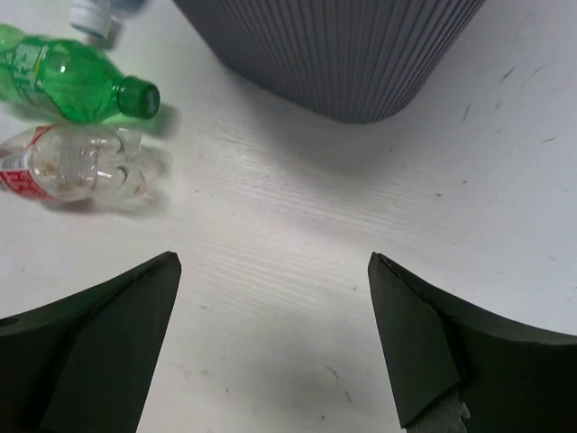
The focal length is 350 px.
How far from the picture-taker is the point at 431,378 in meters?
0.088

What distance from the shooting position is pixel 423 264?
27.1cm

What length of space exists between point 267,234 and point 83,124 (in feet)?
0.575

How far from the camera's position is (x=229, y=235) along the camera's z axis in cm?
29.2

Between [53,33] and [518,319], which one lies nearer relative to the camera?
[518,319]

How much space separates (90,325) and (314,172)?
0.733 ft

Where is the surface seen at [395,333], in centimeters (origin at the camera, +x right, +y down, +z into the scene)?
(3.5, 3.7, 11.7)

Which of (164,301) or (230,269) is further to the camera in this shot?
(230,269)

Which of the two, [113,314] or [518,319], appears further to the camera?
[518,319]

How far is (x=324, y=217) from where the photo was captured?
28.3 centimetres

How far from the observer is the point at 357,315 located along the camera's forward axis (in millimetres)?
275

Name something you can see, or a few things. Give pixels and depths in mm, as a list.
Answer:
- bin (343, 50): 158 mm

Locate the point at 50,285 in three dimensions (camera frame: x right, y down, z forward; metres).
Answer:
(-0.211, 0.056, 0.309)

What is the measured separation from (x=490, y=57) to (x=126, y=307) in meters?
0.312

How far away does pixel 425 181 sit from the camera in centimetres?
27.6

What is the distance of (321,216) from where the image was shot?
0.284m

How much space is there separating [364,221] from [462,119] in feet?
0.364

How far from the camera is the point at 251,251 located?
0.289m
